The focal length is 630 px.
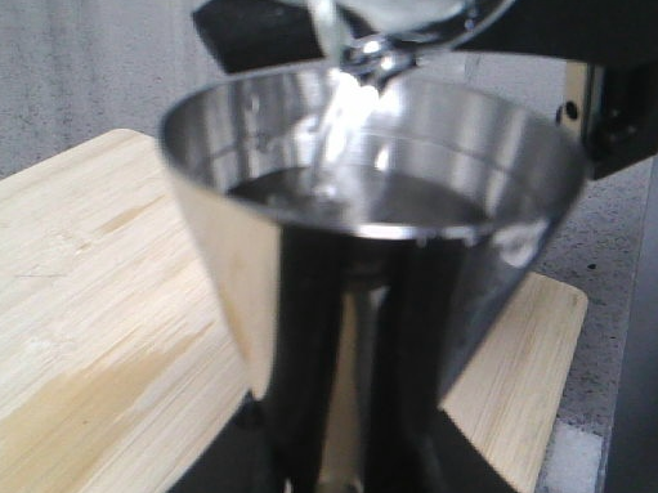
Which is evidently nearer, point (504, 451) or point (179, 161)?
point (179, 161)

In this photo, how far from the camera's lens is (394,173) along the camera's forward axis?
0.100 metres

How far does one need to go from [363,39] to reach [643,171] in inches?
15.76

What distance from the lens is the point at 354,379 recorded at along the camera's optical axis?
0.222ft

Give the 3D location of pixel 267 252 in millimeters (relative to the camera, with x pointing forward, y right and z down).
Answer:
(58, -6, 1)

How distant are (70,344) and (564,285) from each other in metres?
0.209

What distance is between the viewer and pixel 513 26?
0.095 meters

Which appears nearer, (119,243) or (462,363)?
(462,363)

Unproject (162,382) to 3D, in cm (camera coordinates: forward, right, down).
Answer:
(22.2, -5.7, 4.7)

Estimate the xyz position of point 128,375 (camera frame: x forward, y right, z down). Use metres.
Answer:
(0.223, -0.069, 0.044)

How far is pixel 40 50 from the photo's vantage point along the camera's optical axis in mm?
521

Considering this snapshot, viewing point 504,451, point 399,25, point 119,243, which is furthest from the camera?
point 119,243

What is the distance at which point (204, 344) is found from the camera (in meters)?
0.238

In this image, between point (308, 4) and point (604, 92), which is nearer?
point (308, 4)

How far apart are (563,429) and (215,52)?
0.200 metres

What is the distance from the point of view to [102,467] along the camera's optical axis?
19.3 cm

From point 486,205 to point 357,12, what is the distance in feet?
0.117

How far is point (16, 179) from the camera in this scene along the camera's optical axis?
1.052 feet

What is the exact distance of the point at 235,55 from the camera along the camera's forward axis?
0.309 feet

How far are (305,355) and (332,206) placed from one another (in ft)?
0.097

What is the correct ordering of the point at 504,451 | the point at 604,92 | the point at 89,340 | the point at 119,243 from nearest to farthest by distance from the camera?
1. the point at 604,92
2. the point at 504,451
3. the point at 89,340
4. the point at 119,243

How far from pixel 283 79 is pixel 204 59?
48.4cm

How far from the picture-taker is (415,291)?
0.191ft
